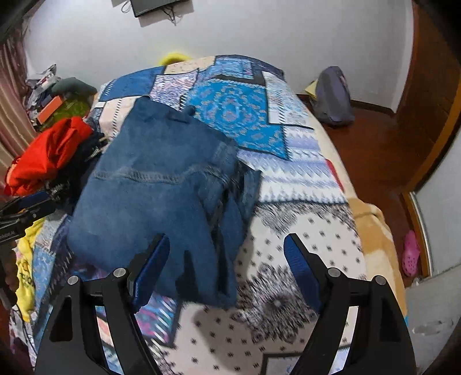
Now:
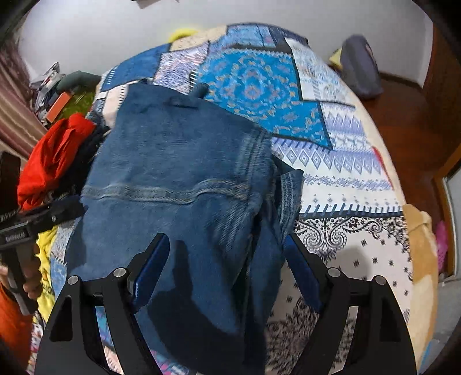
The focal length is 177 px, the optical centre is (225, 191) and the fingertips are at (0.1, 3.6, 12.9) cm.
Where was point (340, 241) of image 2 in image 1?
[291, 220]
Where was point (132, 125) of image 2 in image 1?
[139, 129]
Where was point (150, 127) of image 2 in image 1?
[152, 132]
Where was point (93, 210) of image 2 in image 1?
[101, 188]
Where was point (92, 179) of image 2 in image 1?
[102, 165]
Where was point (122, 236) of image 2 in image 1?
[126, 204]
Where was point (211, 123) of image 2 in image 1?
[197, 133]
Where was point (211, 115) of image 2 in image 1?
[198, 128]
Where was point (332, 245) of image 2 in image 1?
[285, 223]
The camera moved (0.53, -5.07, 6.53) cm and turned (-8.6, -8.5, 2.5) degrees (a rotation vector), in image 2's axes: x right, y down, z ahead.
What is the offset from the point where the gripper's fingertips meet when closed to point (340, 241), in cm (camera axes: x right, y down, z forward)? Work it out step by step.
Match in image 1: (291, 220)
Lens distortion: too large to triangulate
Estimated depth ≈ 14.9 cm
Right of the camera ≈ 12.0 cm
Down from the camera ≈ 5.2 cm
Offset = (right, down, depth) − fingertips = (12.0, 5.2, 14.9) − (0.1, 3.6, 12.9) = (11.9, 1.6, 2.0) cm
Between the fingers? no
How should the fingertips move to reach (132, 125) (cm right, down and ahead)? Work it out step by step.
Match in image 1: (139, 129)
Lens distortion: large, but it has little effect on this depth
With the camera's turn undone = (139, 129) rotated by (8.6, 8.5, -2.5) degrees = (162, 106)
Disparity in x = 162 − 132 = 30 px
Pixels from centre = 162 − 225 = -63 px
Depth = (focal length × move right − pixels from centre × move ahead) ÷ disparity = (177 × 0.53 − (-63) × 6.53) ÷ 30 = (93.81 − (-411.39)) ÷ 30 = 505.2 ÷ 30 = 16.8 cm
Right of the camera ≈ -10.2 cm
Down from the camera ≈ -7.3 cm
Offset = (right, down, depth) − fingertips = (-10.2, -7.3, 16.8) − (0.1, 3.6, 12.9) = (-10.3, -10.9, 3.9) cm
Between the fingers? no
